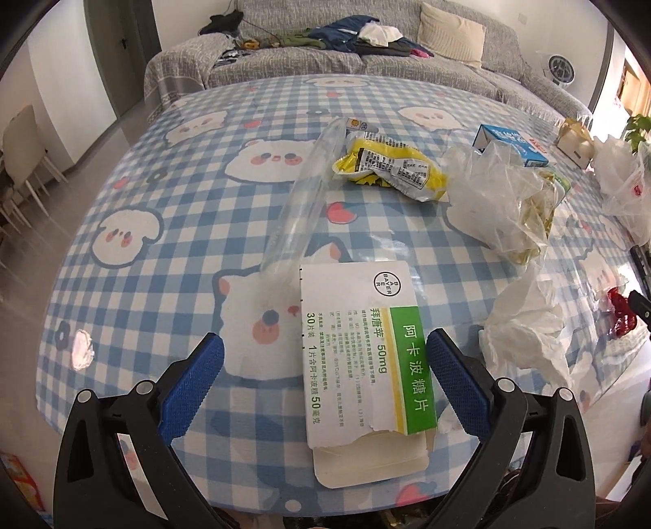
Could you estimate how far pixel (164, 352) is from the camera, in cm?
approx. 12.9 cm
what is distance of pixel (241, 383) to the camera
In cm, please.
approx. 12.2 cm
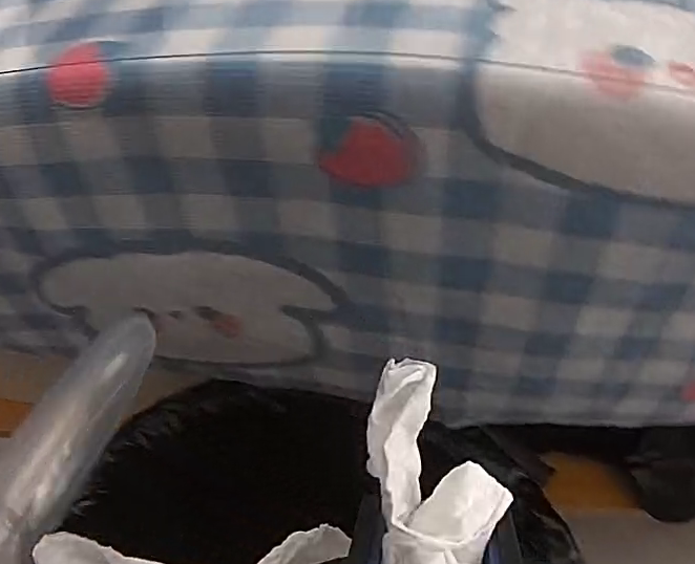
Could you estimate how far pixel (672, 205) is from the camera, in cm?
approx. 14.6 cm
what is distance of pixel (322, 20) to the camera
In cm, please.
approx. 15.4 cm
